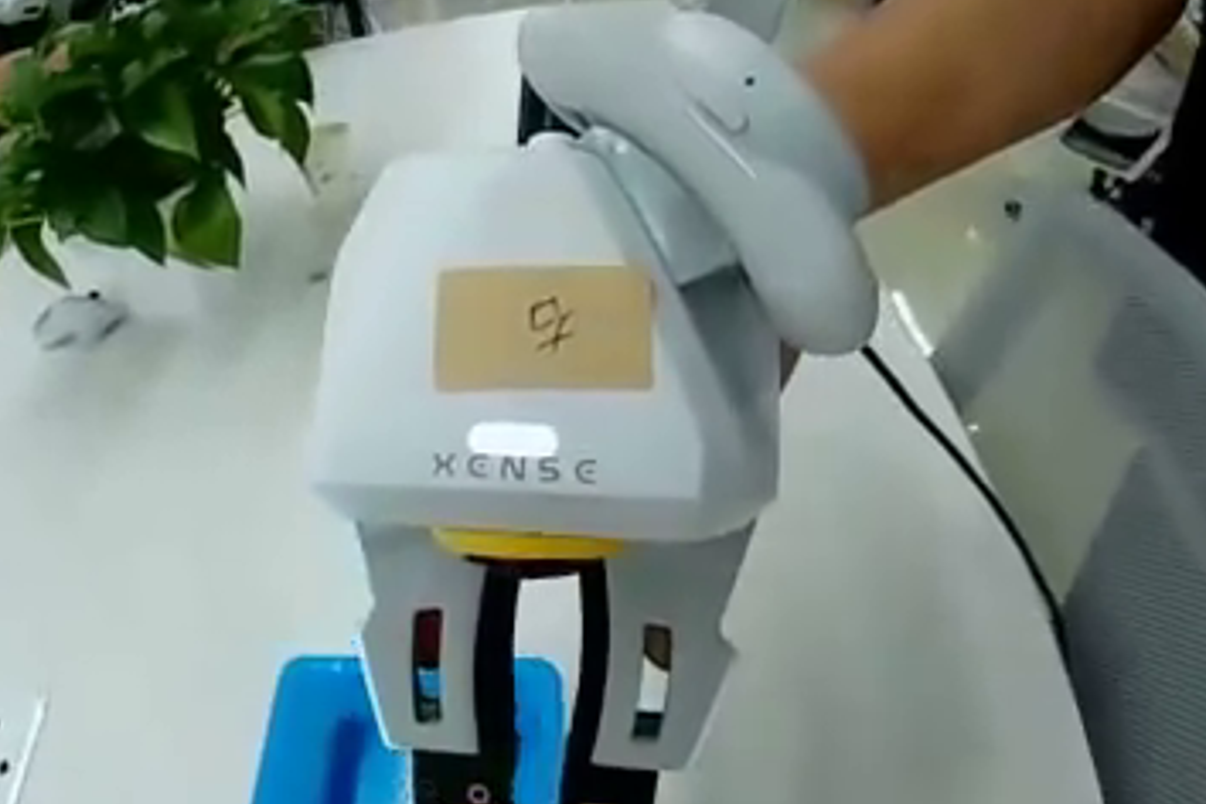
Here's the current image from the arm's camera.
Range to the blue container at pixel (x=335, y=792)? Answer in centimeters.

30.3 cm

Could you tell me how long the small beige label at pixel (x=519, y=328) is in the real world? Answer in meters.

0.025 m

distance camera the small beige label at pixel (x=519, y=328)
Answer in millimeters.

82 mm

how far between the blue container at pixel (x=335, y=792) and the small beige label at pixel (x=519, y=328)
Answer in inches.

11.3 in

